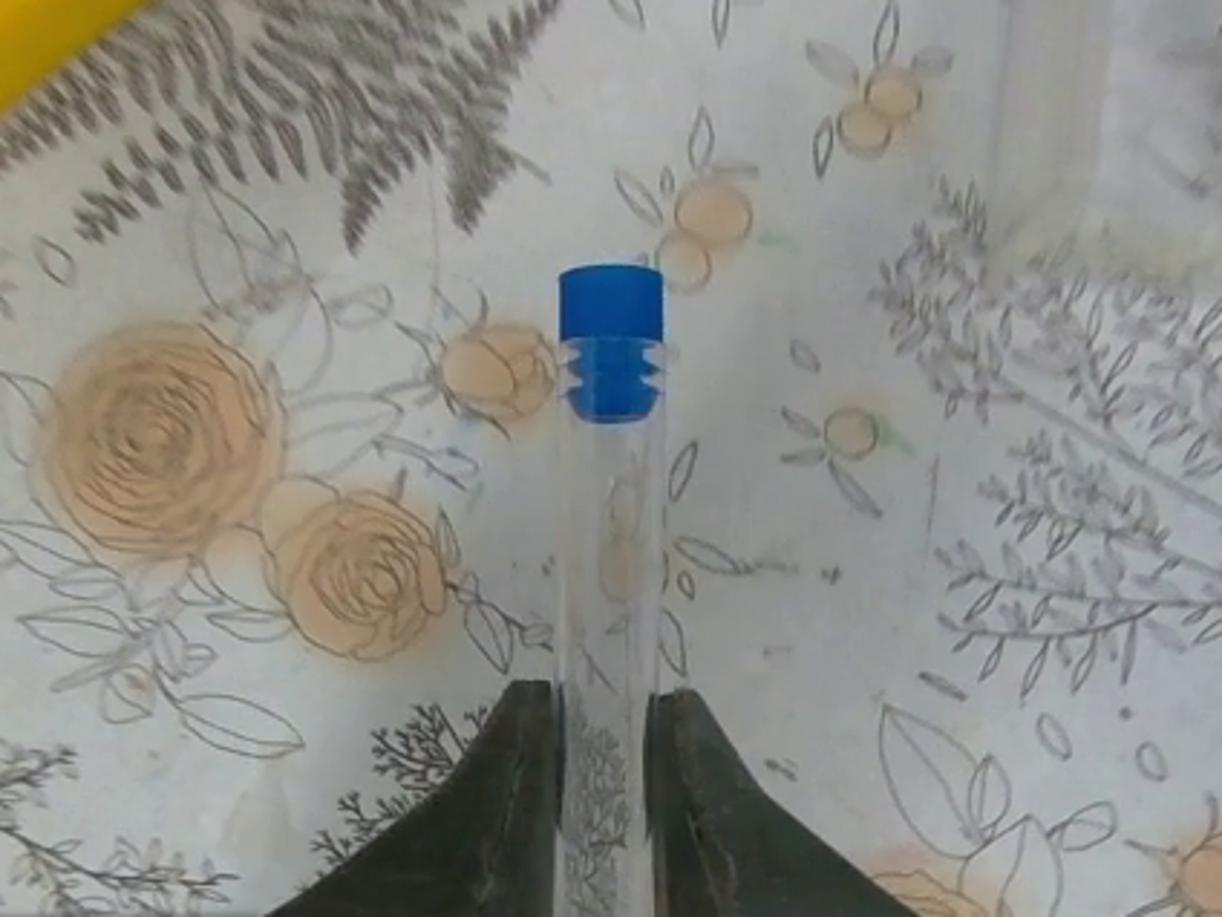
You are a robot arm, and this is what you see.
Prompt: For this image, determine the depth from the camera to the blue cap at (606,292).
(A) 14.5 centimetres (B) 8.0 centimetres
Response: (A)

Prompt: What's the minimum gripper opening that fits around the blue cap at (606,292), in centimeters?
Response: 1.1 centimetres

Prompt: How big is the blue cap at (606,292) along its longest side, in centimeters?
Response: 1.8 centimetres

